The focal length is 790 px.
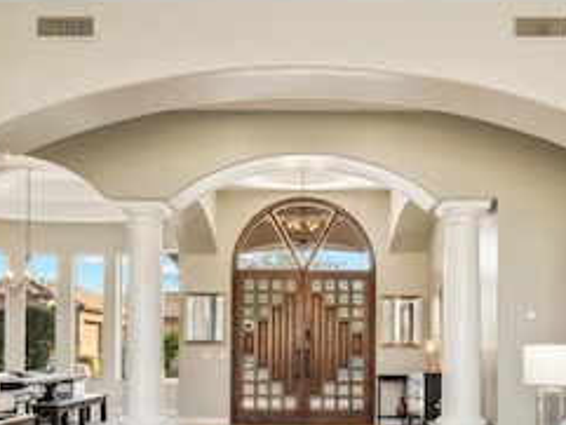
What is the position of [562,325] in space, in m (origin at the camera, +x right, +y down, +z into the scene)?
(2.73, 1.11, 7.53)

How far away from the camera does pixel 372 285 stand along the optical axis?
1215 cm

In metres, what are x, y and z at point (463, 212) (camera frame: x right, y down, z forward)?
(1.83, 0.02, 7.99)

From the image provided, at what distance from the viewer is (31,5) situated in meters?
5.73

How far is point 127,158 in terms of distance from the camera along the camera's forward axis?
7984 mm

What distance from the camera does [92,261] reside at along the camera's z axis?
1354 centimetres

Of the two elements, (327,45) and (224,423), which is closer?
(327,45)

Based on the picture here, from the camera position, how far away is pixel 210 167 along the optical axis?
7.92 meters

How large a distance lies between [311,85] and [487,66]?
1.26 meters

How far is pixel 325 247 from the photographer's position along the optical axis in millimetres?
12282

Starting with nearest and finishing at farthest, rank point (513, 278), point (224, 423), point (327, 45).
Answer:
point (327, 45) < point (513, 278) < point (224, 423)

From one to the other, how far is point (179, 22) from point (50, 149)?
281 centimetres

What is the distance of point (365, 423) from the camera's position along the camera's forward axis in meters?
11.7

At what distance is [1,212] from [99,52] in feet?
27.2

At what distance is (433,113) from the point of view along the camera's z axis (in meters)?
7.91

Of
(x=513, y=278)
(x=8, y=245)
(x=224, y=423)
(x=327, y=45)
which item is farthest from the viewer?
(x=8, y=245)

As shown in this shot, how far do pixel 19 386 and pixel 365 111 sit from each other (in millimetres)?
5590

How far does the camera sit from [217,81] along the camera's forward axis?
5.78 meters

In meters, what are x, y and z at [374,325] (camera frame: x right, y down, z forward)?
(1.42, 1.76, 12.02)

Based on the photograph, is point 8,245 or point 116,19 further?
point 8,245

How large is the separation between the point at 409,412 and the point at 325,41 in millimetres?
6590

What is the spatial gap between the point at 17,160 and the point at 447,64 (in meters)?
4.79

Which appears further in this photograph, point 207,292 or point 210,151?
point 207,292
